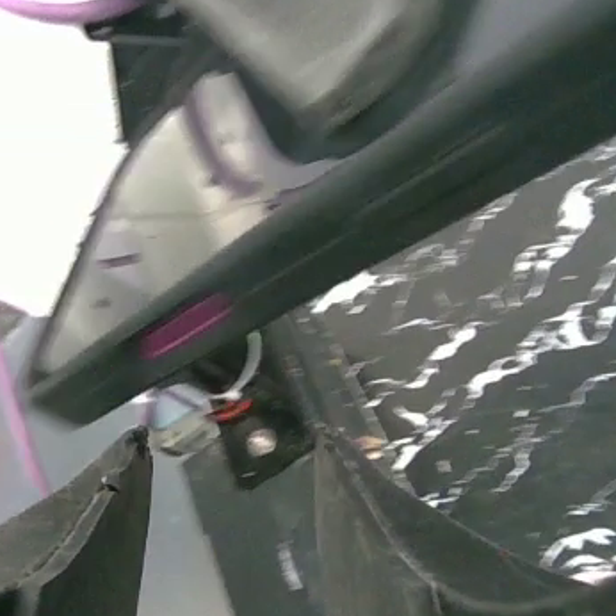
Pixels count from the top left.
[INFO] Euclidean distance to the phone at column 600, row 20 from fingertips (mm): 113
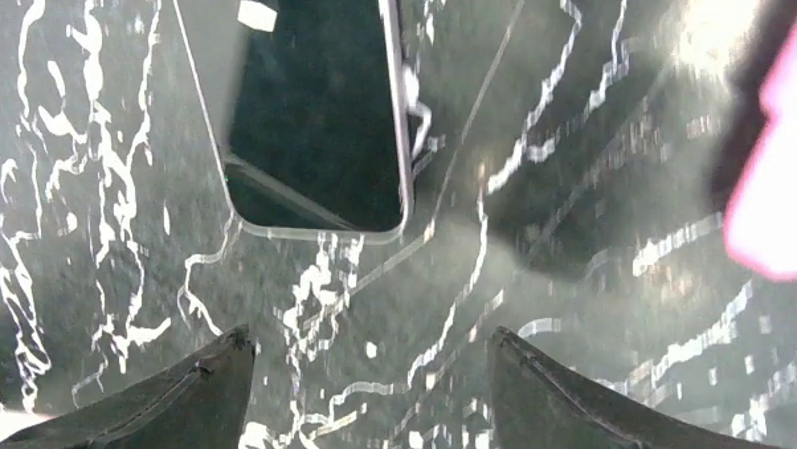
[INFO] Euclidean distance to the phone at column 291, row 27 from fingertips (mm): 99
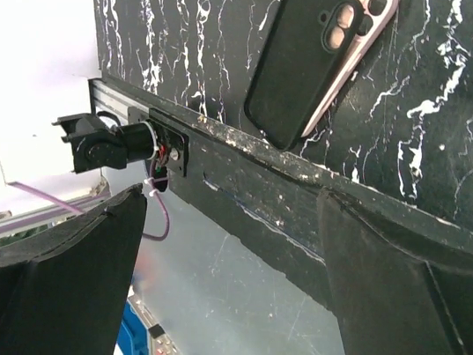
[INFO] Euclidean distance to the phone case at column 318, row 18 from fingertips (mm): 195
